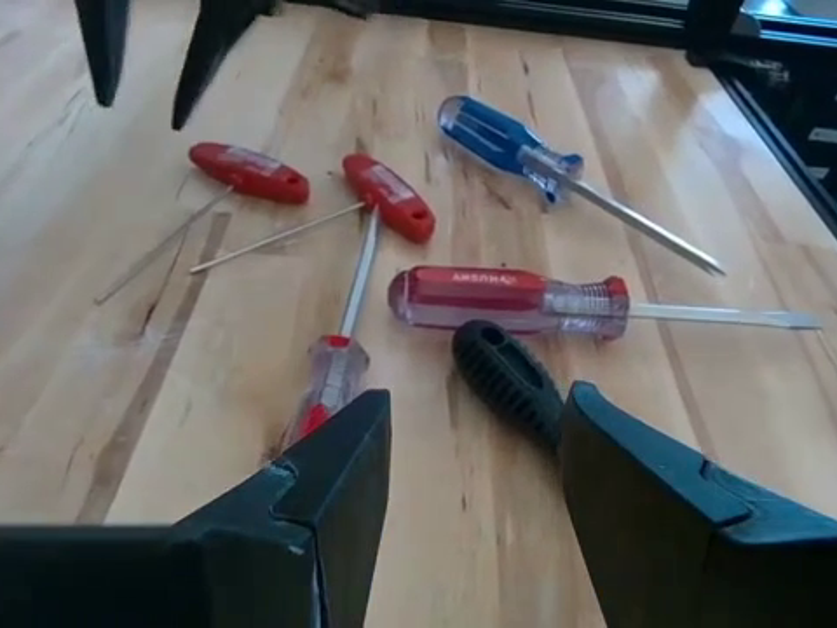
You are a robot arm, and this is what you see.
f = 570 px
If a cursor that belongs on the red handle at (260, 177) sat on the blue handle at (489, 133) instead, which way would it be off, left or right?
Right
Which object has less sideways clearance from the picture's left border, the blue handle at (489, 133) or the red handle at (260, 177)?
The red handle
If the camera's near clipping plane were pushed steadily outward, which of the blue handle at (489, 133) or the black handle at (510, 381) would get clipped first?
The black handle
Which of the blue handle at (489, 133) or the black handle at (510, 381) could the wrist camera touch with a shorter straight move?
The black handle
